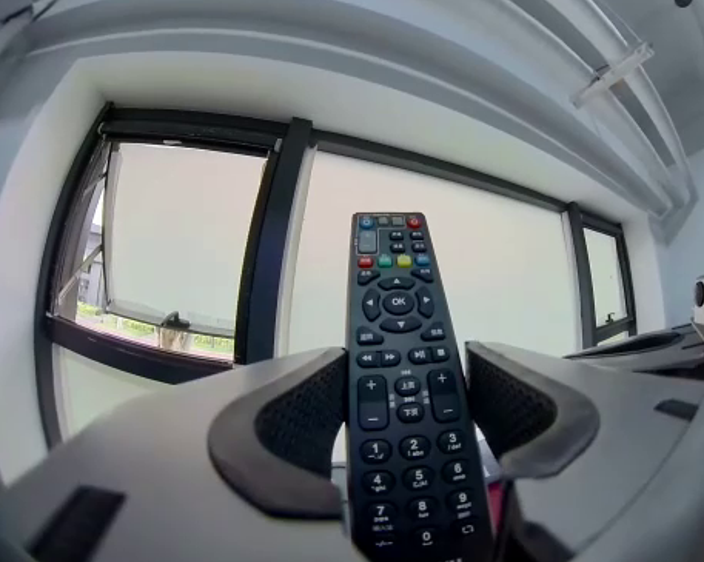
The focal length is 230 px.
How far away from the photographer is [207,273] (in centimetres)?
86.3

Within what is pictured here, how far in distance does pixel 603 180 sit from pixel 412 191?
4.013 ft

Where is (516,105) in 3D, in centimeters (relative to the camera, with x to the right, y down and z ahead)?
(71.0, -77.1, 67.5)

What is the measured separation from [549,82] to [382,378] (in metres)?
1.181

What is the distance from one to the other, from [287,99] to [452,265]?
902 millimetres

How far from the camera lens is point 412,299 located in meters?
0.101

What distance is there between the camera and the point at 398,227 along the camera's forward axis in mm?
118

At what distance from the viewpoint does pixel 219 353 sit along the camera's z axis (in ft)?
2.424

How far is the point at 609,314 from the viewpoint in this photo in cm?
109.8

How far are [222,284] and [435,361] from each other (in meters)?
0.937

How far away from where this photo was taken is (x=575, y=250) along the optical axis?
1034mm

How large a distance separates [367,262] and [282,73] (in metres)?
0.776

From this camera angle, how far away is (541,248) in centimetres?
102.9

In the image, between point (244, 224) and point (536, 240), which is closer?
point (244, 224)

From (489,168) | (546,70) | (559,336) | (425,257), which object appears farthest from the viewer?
(559,336)

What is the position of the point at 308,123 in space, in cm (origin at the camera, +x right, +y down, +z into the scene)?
(-18.5, -57.4, 75.6)

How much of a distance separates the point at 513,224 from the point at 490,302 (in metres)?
0.466

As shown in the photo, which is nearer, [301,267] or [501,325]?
[301,267]

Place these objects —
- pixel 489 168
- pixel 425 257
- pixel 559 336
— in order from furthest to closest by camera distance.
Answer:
pixel 559 336
pixel 489 168
pixel 425 257

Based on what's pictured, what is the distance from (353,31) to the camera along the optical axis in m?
0.536

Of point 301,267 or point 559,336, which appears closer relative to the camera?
point 301,267

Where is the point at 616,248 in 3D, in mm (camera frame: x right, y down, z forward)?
(2226, -164, 1193)

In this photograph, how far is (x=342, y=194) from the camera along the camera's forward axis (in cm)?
86.2
